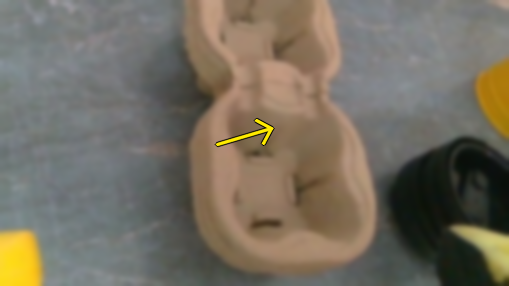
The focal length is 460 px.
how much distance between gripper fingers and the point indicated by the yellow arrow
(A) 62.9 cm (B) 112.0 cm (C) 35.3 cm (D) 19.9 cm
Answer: D
